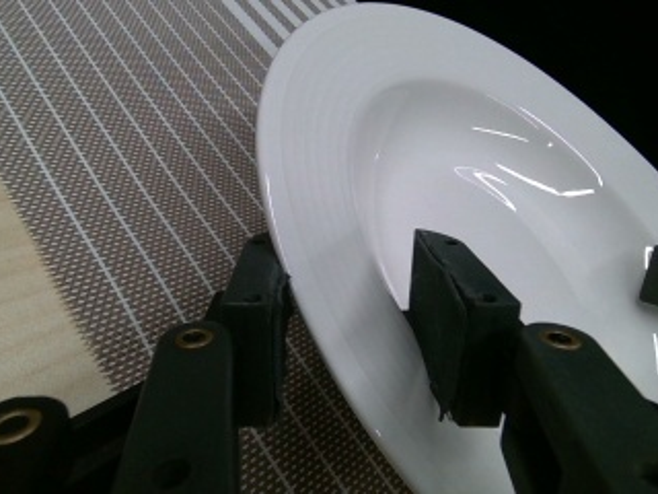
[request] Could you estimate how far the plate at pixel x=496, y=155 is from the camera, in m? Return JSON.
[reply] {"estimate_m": 0.201}
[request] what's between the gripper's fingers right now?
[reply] the rim of a white dish is between the black fingers.
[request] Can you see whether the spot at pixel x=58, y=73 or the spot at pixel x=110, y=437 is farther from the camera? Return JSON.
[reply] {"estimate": "spot at pixel x=58, y=73"}
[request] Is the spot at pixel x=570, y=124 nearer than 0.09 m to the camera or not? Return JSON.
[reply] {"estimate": false}
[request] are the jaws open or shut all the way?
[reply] partly open
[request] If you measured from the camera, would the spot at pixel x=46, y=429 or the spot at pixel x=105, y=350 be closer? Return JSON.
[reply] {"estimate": "spot at pixel x=46, y=429"}
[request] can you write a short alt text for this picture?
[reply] a wrist camera view of black gripper fingers at the edge of a shiny white dish, beside a woven striped placemat.
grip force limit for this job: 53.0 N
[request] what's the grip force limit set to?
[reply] 53.0 N
